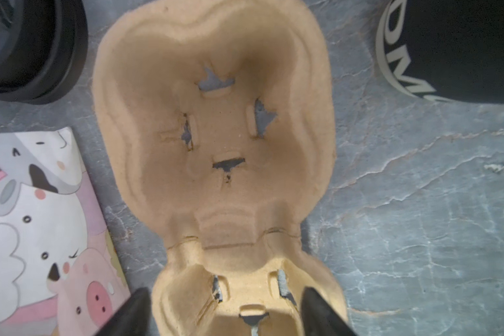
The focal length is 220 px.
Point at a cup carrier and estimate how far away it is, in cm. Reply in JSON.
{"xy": [213, 138], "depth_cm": 14.0}
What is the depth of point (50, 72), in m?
0.13
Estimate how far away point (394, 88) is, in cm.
12.4
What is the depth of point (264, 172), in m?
0.13
